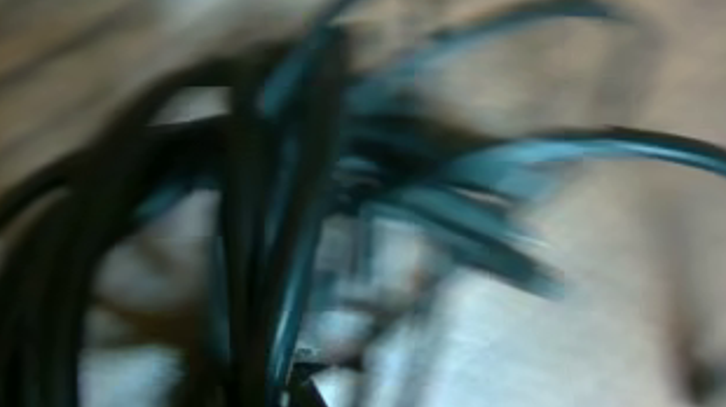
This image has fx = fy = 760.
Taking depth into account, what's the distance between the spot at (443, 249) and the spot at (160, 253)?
6.3 cm

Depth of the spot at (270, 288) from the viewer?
9.1 cm

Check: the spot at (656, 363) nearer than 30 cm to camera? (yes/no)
yes

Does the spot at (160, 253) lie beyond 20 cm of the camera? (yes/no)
no

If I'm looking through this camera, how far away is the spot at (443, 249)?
17.4 cm

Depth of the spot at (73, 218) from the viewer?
13.0 cm

